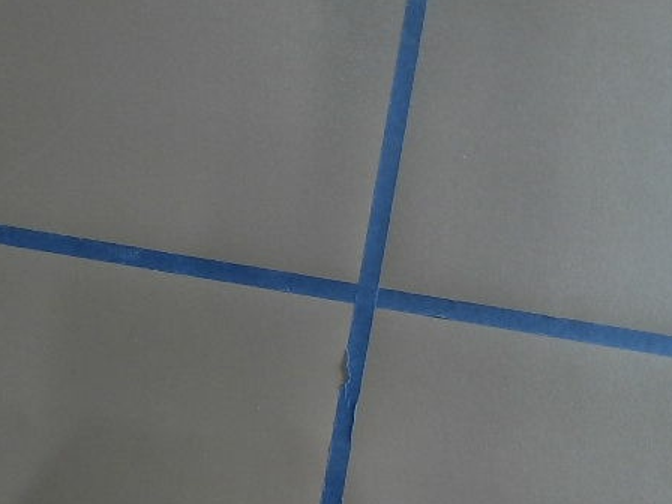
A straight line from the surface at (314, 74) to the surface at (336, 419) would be 17.5 cm long.
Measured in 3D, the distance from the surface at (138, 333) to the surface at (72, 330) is 3.4 cm.
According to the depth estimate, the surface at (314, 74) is 36.0 cm from the camera.
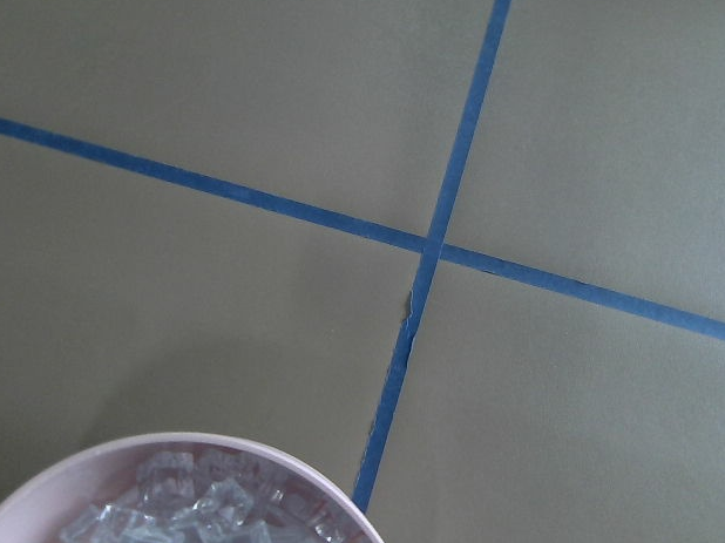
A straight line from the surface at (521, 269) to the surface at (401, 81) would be 13.8 cm long.
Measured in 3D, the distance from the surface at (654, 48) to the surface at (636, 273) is 14.4 cm.
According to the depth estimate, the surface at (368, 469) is 31.1 cm from the camera.
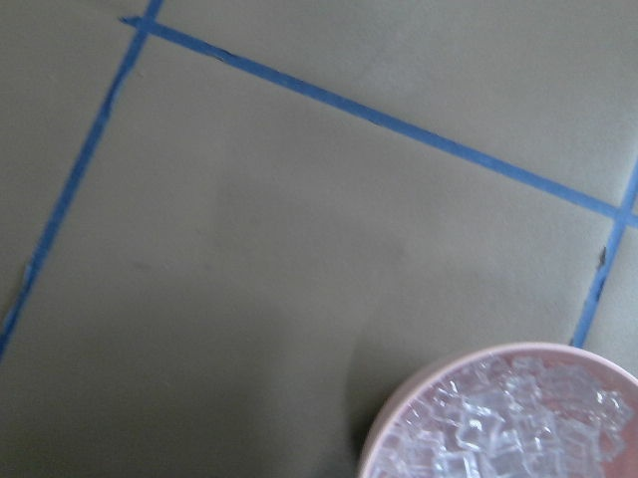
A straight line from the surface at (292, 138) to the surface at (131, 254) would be 14.9 cm long.
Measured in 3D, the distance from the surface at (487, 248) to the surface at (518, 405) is 12.0 cm.
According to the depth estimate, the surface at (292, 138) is 35.4 cm from the camera.
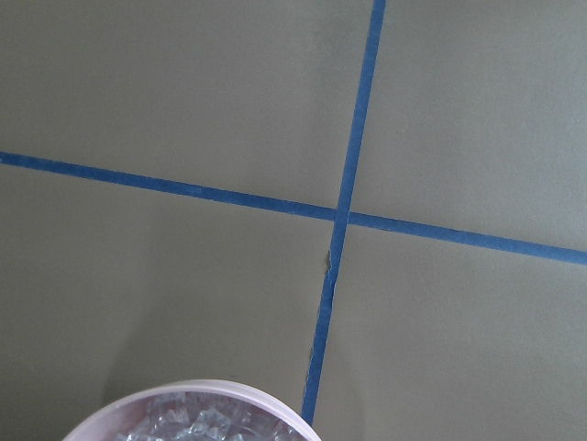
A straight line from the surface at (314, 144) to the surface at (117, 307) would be 20.7 cm long.
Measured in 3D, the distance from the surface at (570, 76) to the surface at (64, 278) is 44.3 cm.
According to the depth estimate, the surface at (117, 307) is 34.4 cm from the camera.
